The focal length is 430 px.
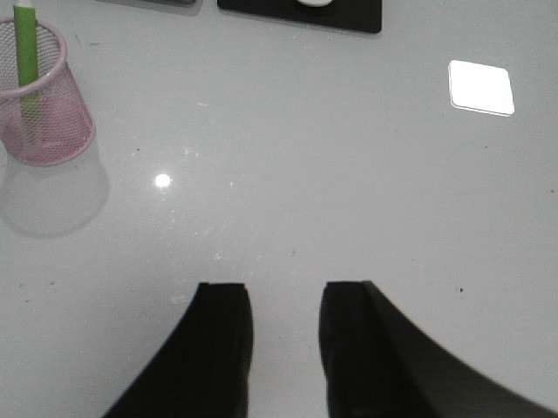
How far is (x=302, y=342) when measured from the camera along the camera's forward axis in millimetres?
345

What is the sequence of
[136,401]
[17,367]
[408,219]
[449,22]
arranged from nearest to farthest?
[136,401] → [17,367] → [408,219] → [449,22]

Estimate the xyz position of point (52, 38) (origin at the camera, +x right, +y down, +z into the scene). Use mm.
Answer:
(-185, -133, 358)

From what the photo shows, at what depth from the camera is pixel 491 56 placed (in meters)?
0.540

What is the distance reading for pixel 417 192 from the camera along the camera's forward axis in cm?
42.7

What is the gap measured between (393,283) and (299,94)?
0.749 ft

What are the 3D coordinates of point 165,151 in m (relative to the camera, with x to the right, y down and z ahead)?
(-0.110, -0.047, 0.424)

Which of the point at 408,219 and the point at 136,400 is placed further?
the point at 408,219

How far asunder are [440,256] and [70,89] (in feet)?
1.174

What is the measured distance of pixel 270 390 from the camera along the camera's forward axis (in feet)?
1.069

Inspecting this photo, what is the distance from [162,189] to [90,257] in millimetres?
86

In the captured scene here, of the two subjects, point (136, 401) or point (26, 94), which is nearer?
point (136, 401)

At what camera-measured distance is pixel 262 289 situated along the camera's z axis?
363mm

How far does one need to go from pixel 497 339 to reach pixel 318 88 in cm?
30.4

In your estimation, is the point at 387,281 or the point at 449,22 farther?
the point at 449,22

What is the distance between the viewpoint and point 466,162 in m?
0.452

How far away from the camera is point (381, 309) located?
0.318 ft

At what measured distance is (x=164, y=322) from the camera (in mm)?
343

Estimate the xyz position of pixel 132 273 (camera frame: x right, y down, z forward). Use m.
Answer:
(-0.121, 0.063, 0.360)

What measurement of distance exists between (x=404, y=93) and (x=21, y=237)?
41.3cm

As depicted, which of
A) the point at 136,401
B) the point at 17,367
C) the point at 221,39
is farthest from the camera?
the point at 221,39

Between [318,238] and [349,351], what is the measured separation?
306mm

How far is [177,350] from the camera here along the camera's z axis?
84 mm
